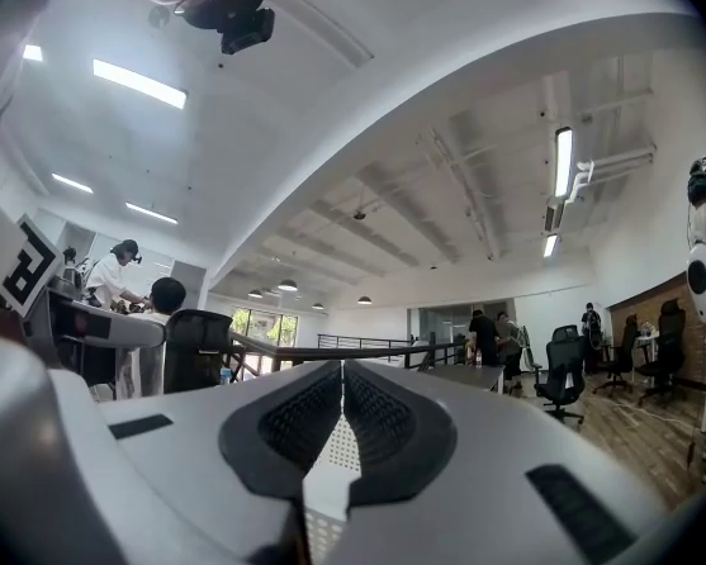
Tell me the distance from the camera to the point at [426, 208].
(A) 698 centimetres
(B) 369 centimetres

B

How far is the point at [358, 96] from me, looking through this camera?
(A) 108 centimetres
(B) 64 centimetres
(C) 181 centimetres
(D) 38 centimetres

A

Estimate the camera's range to the point at [351, 136].
(A) 64 centimetres
(B) 134 centimetres
(C) 93 centimetres

C

depth from camera for the point at [483, 162]
(A) 346 centimetres
(B) 526 centimetres
(C) 227 centimetres
(D) 149 centimetres

C

Give me the range from the camera to the point at [219, 255].
(A) 973 centimetres
(B) 457 centimetres
(C) 215 centimetres

B

What's the distance between the point at [351, 136] and the point at [312, 308]?
(A) 425 centimetres
(B) 742 centimetres

B

